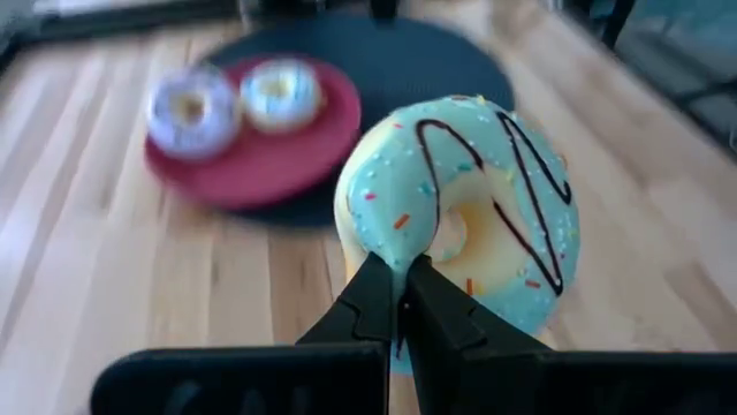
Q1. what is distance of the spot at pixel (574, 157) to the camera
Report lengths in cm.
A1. approx. 33.8 centimeters

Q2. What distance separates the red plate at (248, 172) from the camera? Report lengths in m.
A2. approx. 0.335 meters

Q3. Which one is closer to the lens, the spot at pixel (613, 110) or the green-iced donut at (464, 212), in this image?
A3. the green-iced donut at (464, 212)

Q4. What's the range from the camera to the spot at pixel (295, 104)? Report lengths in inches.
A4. approx. 13.7 inches

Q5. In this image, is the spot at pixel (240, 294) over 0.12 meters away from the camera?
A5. yes

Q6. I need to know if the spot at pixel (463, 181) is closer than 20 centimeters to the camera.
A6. yes

